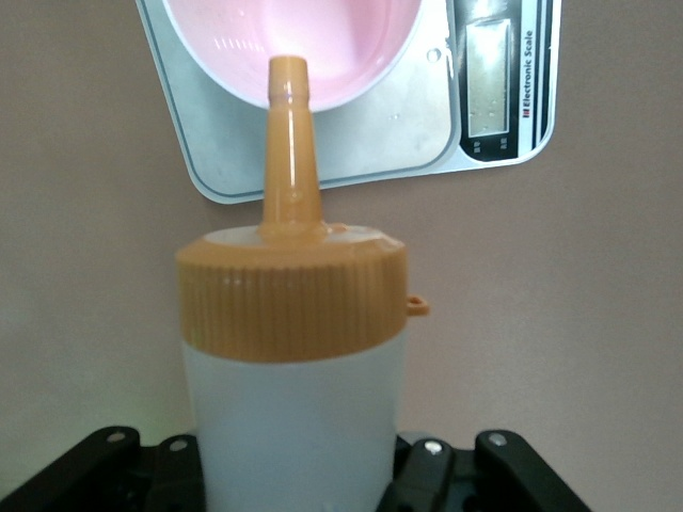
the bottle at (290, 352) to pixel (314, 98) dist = 14.4 cm.
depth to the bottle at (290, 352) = 7.4 cm.
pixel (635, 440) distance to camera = 32.1 cm.
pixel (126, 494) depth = 9.5 cm.
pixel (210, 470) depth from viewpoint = 8.9 cm.
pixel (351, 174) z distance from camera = 21.8 cm.
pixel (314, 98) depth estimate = 18.7 cm.
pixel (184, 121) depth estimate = 21.1 cm.
